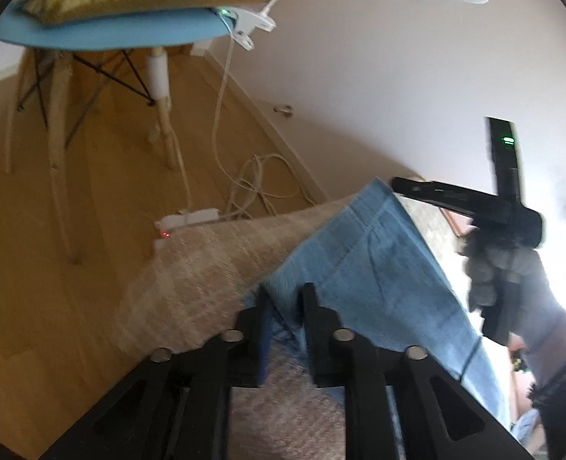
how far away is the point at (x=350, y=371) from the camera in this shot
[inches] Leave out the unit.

2.4

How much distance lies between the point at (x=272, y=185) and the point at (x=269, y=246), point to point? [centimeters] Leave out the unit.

63.8

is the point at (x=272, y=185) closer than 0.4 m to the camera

No.

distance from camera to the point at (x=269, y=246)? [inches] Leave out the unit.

6.5

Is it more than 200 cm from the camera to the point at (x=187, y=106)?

No.

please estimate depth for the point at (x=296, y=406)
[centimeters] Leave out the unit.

10.8

